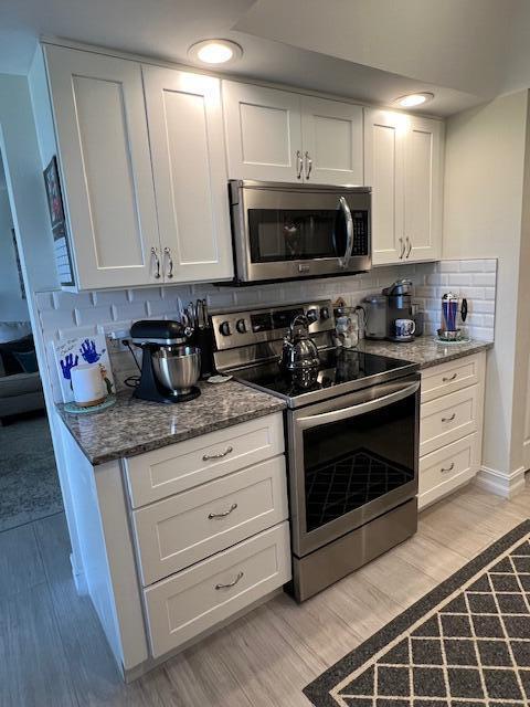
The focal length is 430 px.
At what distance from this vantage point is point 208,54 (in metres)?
1.54

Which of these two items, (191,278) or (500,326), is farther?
(500,326)

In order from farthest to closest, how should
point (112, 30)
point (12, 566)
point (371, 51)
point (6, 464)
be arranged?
1. point (6, 464)
2. point (12, 566)
3. point (371, 51)
4. point (112, 30)

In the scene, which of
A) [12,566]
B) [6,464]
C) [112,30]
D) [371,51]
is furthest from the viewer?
[6,464]

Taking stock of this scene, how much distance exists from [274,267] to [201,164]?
1.64 ft

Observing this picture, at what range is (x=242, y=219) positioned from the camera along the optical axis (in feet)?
5.76

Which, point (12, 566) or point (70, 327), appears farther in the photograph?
point (12, 566)

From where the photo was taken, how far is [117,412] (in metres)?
1.63

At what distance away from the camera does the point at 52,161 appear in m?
1.52

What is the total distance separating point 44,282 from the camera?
5.81 feet

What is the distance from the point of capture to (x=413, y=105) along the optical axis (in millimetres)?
2193

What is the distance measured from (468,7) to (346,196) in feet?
2.95

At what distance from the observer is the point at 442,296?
2.61m

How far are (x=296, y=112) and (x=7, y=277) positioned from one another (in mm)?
4806

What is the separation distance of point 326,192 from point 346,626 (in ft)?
6.03

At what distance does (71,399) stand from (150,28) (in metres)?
1.37

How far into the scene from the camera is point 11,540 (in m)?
2.41

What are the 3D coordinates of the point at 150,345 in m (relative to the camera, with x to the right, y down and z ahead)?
(-0.45, -0.03, 1.68)

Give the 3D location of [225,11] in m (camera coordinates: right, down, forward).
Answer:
(-0.12, -1.03, 1.30)

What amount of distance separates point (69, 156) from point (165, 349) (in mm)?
734

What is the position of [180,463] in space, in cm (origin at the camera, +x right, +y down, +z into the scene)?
(-28, 37, 144)

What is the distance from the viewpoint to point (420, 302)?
278 centimetres

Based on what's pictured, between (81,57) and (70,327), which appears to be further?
(70,327)
